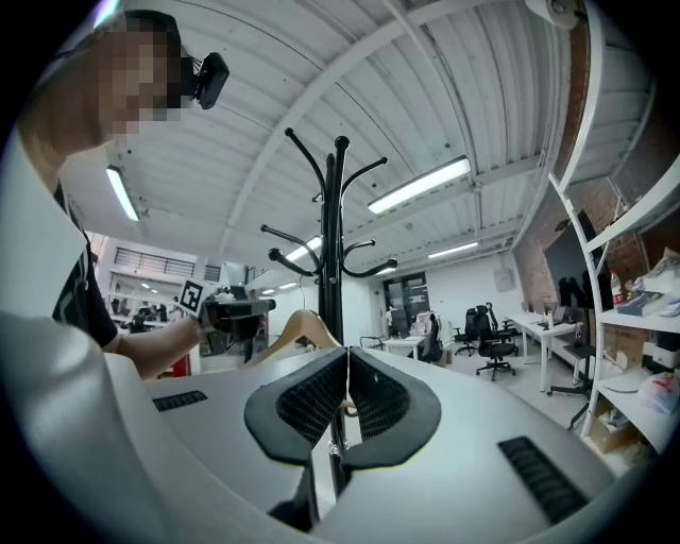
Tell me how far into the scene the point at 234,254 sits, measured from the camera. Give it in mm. about 3506 mm
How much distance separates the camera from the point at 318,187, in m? about 1.972 m
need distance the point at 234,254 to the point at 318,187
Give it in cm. about 292.6 cm
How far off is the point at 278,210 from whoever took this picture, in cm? about 236.7 cm
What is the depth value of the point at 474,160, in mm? about 1422 mm
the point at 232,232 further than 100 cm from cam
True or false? true
